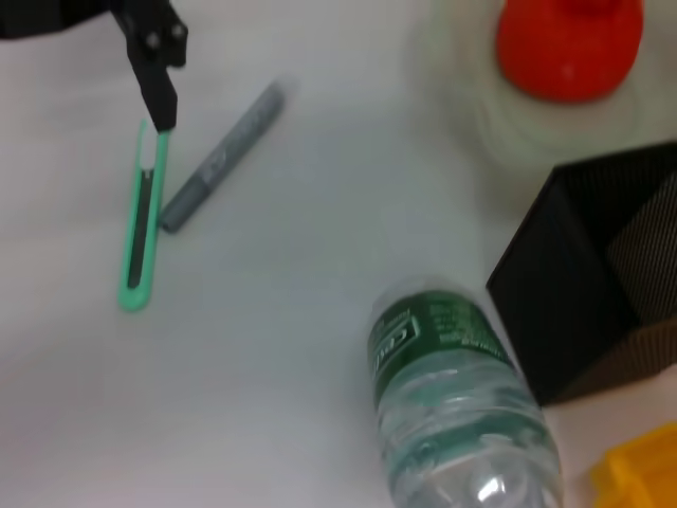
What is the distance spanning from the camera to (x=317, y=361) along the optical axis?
330mm

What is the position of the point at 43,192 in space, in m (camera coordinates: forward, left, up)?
(0.366, 0.171, 0.036)

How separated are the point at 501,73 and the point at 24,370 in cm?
32.9

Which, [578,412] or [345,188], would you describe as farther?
[345,188]

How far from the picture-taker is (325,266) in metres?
0.355

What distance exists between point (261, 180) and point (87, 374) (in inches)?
5.61

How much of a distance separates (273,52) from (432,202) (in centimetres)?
15.1

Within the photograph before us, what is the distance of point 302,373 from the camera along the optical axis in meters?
0.326

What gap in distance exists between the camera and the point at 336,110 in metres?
0.407

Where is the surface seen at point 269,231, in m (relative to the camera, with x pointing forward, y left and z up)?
(0.363, 0.043, 0.014)

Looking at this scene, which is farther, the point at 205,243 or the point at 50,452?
the point at 205,243

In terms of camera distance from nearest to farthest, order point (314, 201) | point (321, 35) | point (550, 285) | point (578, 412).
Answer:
point (550, 285)
point (578, 412)
point (314, 201)
point (321, 35)

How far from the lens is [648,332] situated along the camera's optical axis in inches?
9.56

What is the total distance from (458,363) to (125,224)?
0.693 ft

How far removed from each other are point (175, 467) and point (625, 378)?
21.9 cm

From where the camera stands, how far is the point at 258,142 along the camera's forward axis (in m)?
0.392

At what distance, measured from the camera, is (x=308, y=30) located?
43.8 centimetres

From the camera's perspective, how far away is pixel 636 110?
0.416 meters

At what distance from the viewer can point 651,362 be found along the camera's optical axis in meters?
0.297

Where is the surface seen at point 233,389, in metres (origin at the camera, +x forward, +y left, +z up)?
(0.320, 0.056, -0.067)

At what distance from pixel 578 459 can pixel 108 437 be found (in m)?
0.226

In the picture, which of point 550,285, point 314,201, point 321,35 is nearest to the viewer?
point 550,285

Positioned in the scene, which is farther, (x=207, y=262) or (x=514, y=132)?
(x=514, y=132)
